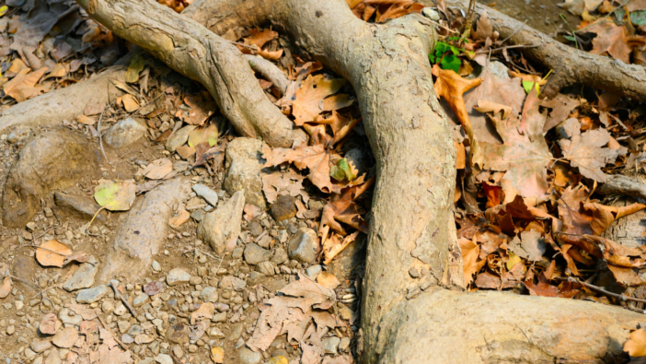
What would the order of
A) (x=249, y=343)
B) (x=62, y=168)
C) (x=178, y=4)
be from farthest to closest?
1. (x=178, y=4)
2. (x=62, y=168)
3. (x=249, y=343)

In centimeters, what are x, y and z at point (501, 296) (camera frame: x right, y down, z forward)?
(78, 50, 237)

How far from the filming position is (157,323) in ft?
8.76

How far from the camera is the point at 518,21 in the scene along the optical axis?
359cm

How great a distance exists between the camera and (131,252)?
9.46 feet

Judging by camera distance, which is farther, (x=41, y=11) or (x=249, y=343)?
(x=41, y=11)

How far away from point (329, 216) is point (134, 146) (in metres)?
1.38

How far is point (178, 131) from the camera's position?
3396mm

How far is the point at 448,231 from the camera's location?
2666 mm

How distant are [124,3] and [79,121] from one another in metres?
0.81

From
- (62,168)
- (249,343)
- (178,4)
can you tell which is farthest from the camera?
(178,4)

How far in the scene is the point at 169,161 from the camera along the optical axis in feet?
10.7

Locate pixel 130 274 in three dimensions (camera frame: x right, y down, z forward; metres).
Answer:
(-1.03, 0.49, 2.85)

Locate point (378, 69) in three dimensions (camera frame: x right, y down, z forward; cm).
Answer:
(31, -62, 298)

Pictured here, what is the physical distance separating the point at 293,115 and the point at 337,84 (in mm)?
358

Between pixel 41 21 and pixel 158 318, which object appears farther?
pixel 41 21

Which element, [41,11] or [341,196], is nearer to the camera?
[341,196]

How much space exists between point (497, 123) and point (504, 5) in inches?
53.8

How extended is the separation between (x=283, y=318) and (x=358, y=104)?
130 cm

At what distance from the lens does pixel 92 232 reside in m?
2.98

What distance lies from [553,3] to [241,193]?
2810 millimetres

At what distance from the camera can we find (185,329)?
8.75 ft

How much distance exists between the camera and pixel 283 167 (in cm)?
306
